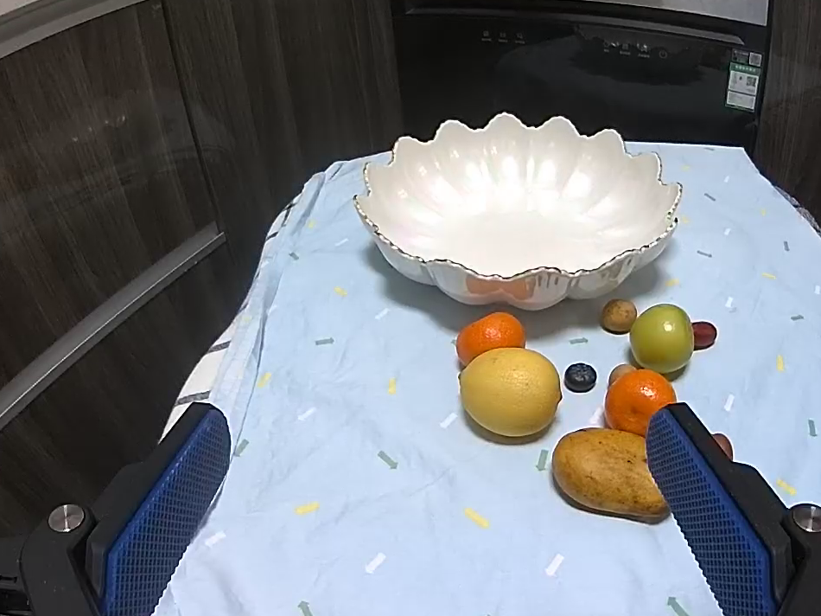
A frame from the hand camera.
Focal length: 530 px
Which of the built-in oven at pixel (648, 54) or the lemon at pixel (509, 387) leaves more empty space between itself and the bottom of the image?
A) the built-in oven B) the lemon
A)

For the blueberry at pixel (581, 379) to be kept by the crop, which half of the frame should be trimmed off, right or left?
A) left B) right
A)

Which way, right or left in the camera's view, would the lemon at pixel (509, 387) move if kicked on the side turned toward the green apple at pixel (662, 336)?
A) left B) right
A)

Would the NumPy slice img[:, img.shape[1] // 2:] include the blueberry at pixel (581, 379)?
A) yes B) no
A)

From the camera's view, which of the two is not the leftmost: the built-in oven at pixel (648, 54) or the lemon at pixel (509, 387)?
A) the built-in oven B) the lemon
A)

Suppose the built-in oven at pixel (648, 54) were placed in the lemon at pixel (509, 387)'s spot. Would it appear smaller in the camera image than it does now?
A) no B) yes
A)

